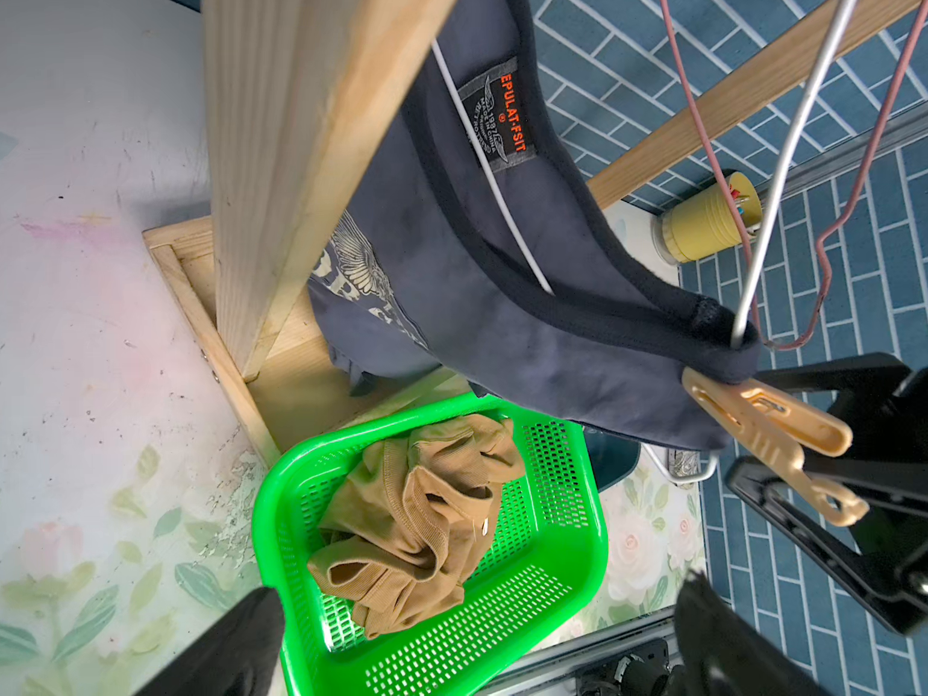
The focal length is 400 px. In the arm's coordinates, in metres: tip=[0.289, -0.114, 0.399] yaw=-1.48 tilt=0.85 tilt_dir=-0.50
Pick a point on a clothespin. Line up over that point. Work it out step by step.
Clothespin: at (768, 418)
Going straight down, the gripper lands at: (285, 489)
Offset right in the image ≈ 0.138 m
Offset up in the image ≈ 0.041 m
Image right, in the arm's axes = (cos(yaw), sin(yaw)) = (cos(-1.48), sin(-1.48)) = (0.091, -0.996)
Image up, in the arm's axes = (-sin(yaw), cos(yaw)) = (0.996, 0.091)
Move = offset right × image right + offset up × image up = 0.138 × (0.091, -0.996) + 0.041 × (0.996, 0.091) = (0.053, -0.134) m
Target = tip + move = (0.289, -0.114) + (0.053, -0.134) = (0.342, -0.248) m
Distance to move = √(0.053² + (-0.134)²) = 0.144 m
Lined up before moving (within 0.02 m)? 0.144 ≥ 0.02, so no
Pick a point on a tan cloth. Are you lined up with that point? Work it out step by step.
Tan cloth: at (410, 519)
Going straight down, the gripper lands at: (285, 489)
Offset right in the image ≈ 0.108 m
Offset up in the image ≈ -0.030 m
Image right, in the arm's axes = (cos(yaw), sin(yaw)) = (cos(-1.48), sin(-1.48)) = (0.091, -0.996)
Image up, in the arm's axes = (-sin(yaw), cos(yaw)) = (0.996, 0.091)
Move = offset right × image right + offset up × image up = 0.108 × (0.091, -0.996) + (-0.030) × (0.996, 0.091) = (-0.020, -0.110) m
Target = tip + move = (0.289, -0.114) + (-0.020, -0.110) = (0.269, -0.224) m
Distance to move = √((-0.020)² + (-0.110)²) = 0.112 m
Lined up (within 0.02 m)? 0.112 ≥ 0.02, so no
